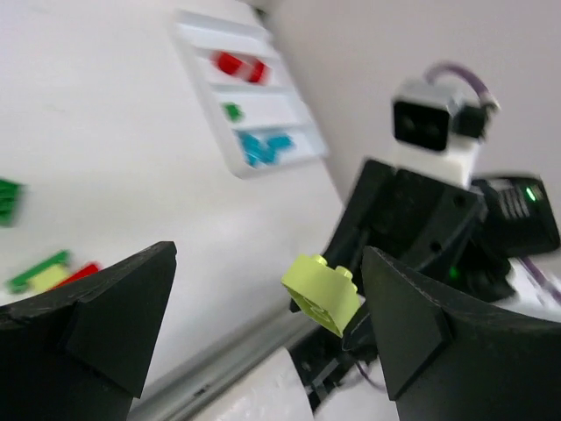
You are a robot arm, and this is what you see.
If the picture were reflected across its vertical centre line, is the green studded plastic brick near <324, 291> then to the right or left of the green lego near <18, 284>?
left
Someone says the green lego near <18, 284> is farther from the camera than the green studded plastic brick near <324, 291>. Are they right?
yes
If the green studded plastic brick near <324, 291> started tipping sideways toward the green lego near <18, 284>, which side of the green studded plastic brick near <324, 291>, left or right as the camera sees it, would need a brace?
left
